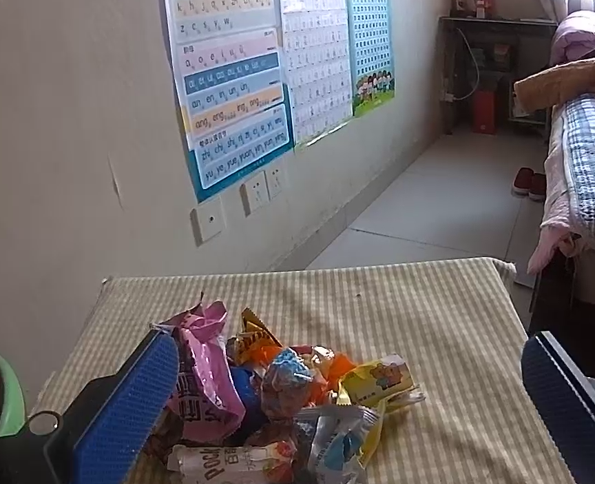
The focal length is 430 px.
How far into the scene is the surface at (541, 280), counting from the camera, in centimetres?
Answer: 60.2 cm.
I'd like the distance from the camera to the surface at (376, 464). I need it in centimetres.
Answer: 31.6 cm.
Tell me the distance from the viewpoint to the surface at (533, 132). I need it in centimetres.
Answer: 230.4 cm.
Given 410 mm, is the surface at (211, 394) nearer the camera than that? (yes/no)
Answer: Yes.
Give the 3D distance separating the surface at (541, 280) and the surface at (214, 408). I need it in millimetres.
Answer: 545 mm.
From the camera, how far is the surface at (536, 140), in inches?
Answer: 87.4 in.
